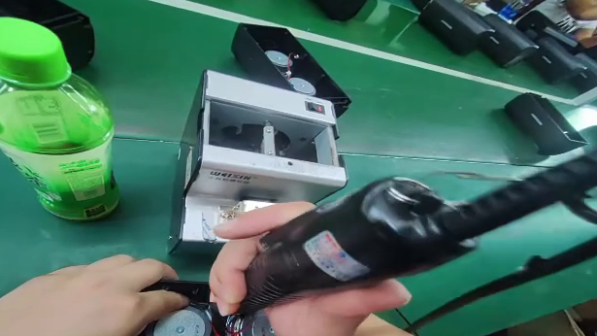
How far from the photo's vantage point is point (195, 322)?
20.8cm

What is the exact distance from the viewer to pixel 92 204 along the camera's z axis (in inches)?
9.62

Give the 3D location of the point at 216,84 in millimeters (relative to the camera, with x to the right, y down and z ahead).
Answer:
(-69, -88, 264)

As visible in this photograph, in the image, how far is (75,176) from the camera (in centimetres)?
19.5

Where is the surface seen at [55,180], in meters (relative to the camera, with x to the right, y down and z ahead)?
(-0.167, 0.009, 0.190)

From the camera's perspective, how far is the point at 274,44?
55.6cm

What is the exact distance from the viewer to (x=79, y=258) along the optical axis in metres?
0.241

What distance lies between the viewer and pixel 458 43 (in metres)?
1.523

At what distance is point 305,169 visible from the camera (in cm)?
24.9

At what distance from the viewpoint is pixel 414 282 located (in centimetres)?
44.5

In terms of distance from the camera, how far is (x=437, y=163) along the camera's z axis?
990 mm

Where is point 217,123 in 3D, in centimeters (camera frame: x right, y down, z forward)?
(-7.5, -5.2, 28.5)
